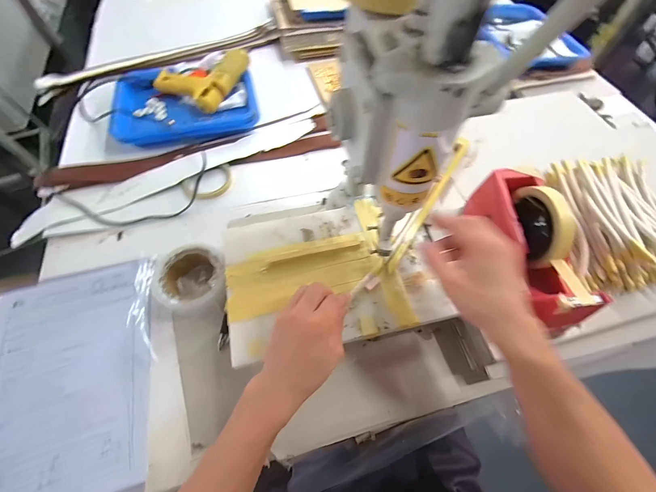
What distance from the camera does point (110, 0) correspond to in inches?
33.00

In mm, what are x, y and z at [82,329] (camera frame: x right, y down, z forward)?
(-350, 119, 428)

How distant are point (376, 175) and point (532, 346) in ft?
0.699

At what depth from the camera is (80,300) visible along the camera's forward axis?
0.445 metres

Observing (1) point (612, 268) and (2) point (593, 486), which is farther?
(1) point (612, 268)

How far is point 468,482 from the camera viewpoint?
494 millimetres

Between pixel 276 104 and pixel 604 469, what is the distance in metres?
0.719

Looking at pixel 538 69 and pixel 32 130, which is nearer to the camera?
pixel 538 69

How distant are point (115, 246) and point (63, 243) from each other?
7.9cm

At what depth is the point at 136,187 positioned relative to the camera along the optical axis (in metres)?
0.544

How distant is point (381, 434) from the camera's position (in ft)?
1.716

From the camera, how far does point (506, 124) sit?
0.556 metres

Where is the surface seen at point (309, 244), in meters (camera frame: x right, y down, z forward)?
(-0.027, -0.001, 0.439)

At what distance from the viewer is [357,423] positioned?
0.382 metres

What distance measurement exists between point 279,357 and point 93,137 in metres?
0.607

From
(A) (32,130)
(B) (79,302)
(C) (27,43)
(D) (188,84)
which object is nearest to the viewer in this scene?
(B) (79,302)

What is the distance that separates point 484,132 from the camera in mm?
541

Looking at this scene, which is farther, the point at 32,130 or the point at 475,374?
the point at 32,130

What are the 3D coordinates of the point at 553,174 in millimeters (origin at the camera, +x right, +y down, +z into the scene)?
(346, -109, 462)

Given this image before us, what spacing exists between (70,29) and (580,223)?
2427mm

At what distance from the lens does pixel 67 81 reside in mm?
674

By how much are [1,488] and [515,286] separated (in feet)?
1.932

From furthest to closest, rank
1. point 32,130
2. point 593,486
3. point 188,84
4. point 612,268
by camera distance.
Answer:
point 32,130
point 188,84
point 612,268
point 593,486
